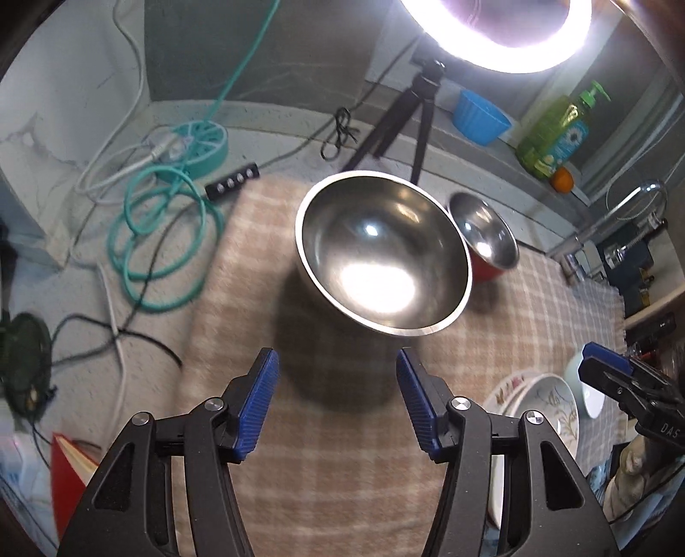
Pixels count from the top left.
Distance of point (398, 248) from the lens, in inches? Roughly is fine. about 9 in
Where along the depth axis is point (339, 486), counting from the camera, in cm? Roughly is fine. about 17 cm
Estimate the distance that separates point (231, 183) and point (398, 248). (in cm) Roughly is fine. about 20 cm
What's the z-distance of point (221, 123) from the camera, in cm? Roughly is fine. about 34 cm
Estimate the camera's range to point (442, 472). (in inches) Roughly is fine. about 7 in
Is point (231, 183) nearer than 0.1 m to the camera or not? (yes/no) no
